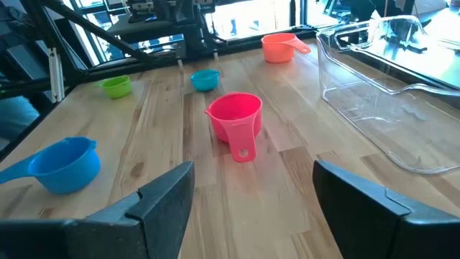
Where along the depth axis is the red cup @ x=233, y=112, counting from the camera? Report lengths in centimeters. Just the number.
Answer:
37.8
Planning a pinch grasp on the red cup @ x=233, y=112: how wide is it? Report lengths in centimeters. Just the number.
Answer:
7.2
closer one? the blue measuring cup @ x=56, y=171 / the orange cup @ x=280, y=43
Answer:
blue measuring cup
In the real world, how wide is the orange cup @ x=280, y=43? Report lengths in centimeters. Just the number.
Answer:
10.3
